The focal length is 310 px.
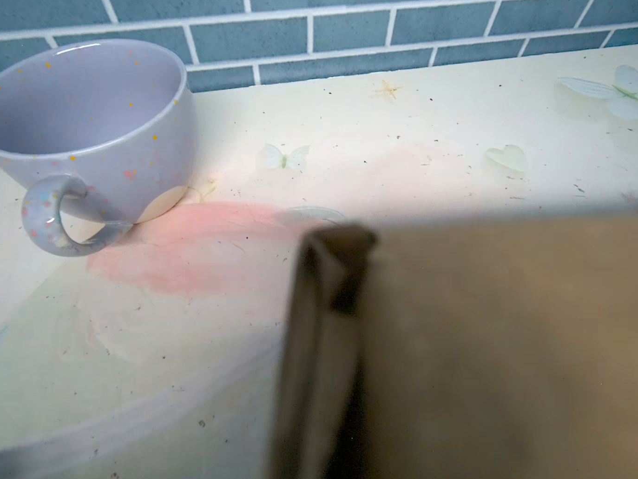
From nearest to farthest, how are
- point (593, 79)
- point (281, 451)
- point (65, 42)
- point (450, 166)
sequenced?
point (281, 451), point (450, 166), point (65, 42), point (593, 79)

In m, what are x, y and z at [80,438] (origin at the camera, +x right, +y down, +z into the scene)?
(-0.120, 0.093, 0.154)

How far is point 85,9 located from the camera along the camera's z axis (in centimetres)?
29.5

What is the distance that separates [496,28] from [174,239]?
430 millimetres

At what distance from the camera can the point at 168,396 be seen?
0.541 feet

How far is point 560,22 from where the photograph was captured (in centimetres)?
40.1

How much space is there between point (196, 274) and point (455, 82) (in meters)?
0.326

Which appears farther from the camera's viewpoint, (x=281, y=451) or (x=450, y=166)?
(x=450, y=166)

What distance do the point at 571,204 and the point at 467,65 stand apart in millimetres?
205

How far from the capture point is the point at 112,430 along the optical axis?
0.156 metres

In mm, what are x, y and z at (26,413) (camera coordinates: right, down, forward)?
(-154, 85, 160)

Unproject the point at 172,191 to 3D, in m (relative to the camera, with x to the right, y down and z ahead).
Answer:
(-0.100, -0.030, 0.213)

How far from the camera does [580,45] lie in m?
0.431

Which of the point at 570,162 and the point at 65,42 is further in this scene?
the point at 65,42

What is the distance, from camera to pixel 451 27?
1.235 ft

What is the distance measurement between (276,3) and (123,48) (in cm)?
16.5

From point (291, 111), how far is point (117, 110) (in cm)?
14.8

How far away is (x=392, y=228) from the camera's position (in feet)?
0.760

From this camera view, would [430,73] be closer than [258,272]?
No

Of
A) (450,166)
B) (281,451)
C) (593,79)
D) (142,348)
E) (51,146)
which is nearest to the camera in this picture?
(281,451)

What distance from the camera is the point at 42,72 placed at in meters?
0.211

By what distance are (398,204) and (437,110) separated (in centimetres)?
13.4

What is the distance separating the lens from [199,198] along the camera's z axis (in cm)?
24.7
